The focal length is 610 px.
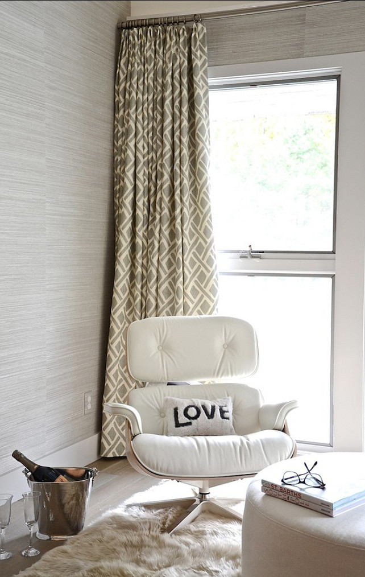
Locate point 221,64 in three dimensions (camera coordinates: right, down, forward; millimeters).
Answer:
(227, -1302, 3551)

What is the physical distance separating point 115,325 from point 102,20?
5.77 ft

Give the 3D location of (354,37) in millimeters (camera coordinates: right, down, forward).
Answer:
(917, -1335, 3254)

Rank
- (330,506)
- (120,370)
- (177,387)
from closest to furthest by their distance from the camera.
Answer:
(330,506), (177,387), (120,370)

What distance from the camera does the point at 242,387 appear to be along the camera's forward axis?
2930 mm

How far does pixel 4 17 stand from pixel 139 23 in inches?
41.7

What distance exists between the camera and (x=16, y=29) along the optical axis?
282cm

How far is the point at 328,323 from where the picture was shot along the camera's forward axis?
3.47 meters

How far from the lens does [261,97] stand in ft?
11.7

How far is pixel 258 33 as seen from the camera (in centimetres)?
346

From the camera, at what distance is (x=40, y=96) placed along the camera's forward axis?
2994 millimetres

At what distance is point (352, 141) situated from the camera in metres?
3.30

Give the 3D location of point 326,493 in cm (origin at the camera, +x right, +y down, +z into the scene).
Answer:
(44, 62, 186)

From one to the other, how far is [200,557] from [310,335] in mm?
1608

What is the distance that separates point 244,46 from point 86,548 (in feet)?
8.99

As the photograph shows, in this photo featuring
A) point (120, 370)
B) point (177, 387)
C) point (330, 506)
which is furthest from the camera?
point (120, 370)

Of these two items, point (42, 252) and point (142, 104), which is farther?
point (142, 104)

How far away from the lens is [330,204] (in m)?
3.46

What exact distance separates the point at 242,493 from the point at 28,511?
1.13m

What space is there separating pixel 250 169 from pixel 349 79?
735 mm

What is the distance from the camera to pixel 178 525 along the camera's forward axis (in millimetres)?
2496

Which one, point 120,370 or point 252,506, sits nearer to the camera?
point 252,506

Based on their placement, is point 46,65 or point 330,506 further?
point 46,65
